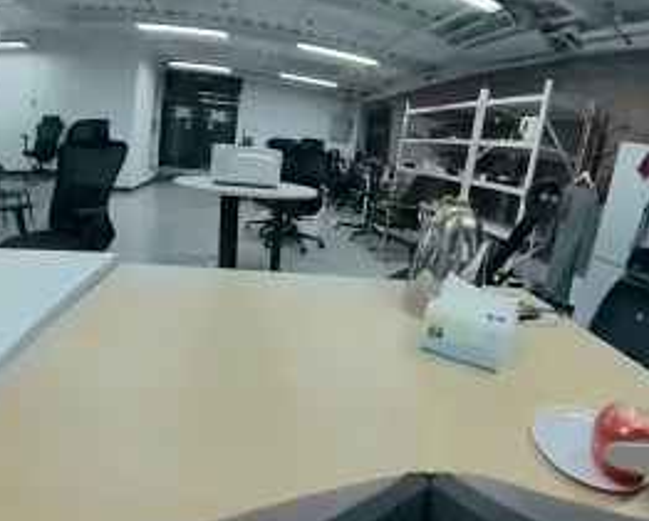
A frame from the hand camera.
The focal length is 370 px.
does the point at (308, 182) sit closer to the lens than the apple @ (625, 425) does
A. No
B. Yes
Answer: A.
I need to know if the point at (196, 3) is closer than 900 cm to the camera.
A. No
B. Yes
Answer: B.
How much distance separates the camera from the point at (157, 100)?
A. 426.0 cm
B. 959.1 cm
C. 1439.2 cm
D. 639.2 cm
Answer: D.
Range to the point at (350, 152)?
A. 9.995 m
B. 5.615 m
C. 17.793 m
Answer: B.
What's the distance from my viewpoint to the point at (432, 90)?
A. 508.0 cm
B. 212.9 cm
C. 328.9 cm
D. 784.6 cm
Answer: A.
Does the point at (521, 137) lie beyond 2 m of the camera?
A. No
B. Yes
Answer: B.
